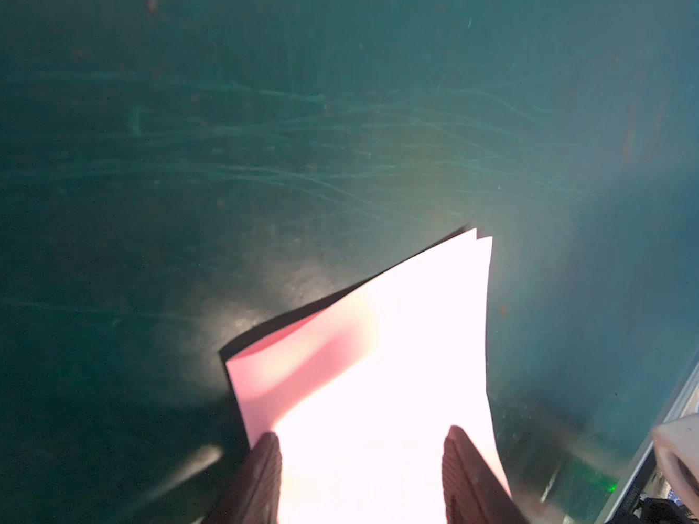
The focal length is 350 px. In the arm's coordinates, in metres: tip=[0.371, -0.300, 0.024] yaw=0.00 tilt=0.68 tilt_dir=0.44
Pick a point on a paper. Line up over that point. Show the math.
Paper: at (381, 357)
Spot straight below the gripper: (329, 397)
Gap right in the image ≈ 0.021 m
Gap up in the image ≈ 0.006 m
Image right, in the arm's axes = (cos(yaw), sin(yaw)) = (cos(0.00), sin(0.00)) = (1.000, 0.000)
Image up, in the arm's axes = (-sin(yaw), cos(yaw)) = (0.000, 1.000)
Move = gap right × image right + gap up × image up = 0.021 × (1.000, 0.000) + 0.006 × (0.000, 1.000) = (0.021, 0.006) m
New position = tip + move = (0.371, -0.300) + (0.021, 0.006) = (0.392, -0.294) m
Length of the move = √(0.021² + 0.006²) = 0.022 m
Lined up already (within 0.02 m)? 0.022 ≥ 0.02, so no
